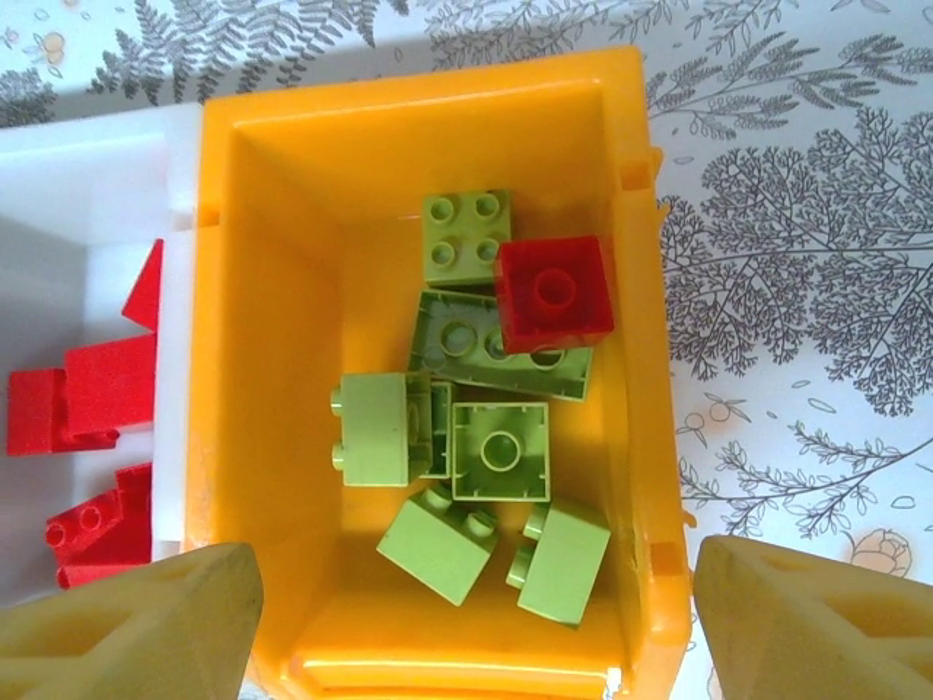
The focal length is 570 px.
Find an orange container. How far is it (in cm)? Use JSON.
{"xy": [318, 174], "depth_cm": 17.9}
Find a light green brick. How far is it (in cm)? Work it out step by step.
Pixel: (442, 543)
Opposite edges: (398, 512), (484, 566)
Size in the image = √((484 - 398)² + (566 - 512)²) = 102 px
True size ≈ 3.1 cm
Depth = focal length · true size / size in the image = 570 · 3.1 / 102 = 17.3 cm
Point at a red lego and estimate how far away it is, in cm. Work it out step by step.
Pixel: (551, 290)
Opposite edges: (547, 239), (560, 347)
Size in the image = √((560 - 547)² + (347 - 239)²) = 109 px
True size ≈ 3.4 cm
Depth = focal length · true size / size in the image = 570 · 3.4 / 109 = 17.8 cm
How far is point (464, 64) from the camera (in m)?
0.232
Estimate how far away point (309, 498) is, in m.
0.190
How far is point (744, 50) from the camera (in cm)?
21.2
